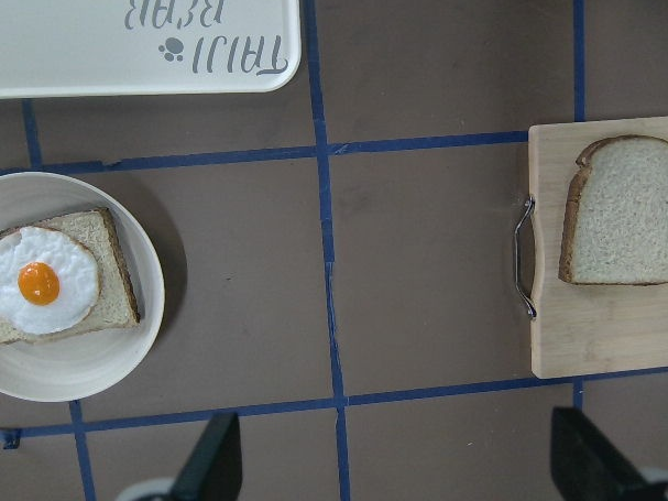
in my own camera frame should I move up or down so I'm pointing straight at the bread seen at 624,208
Up
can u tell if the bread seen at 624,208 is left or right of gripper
Right
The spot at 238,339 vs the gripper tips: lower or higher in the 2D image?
Higher
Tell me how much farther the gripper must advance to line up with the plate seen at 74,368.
Approximately 0.289 m
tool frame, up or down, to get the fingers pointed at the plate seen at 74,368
Down
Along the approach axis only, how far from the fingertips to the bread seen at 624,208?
Approximately 0.303 m
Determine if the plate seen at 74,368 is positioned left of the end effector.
Yep
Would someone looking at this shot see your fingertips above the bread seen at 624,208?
Nope
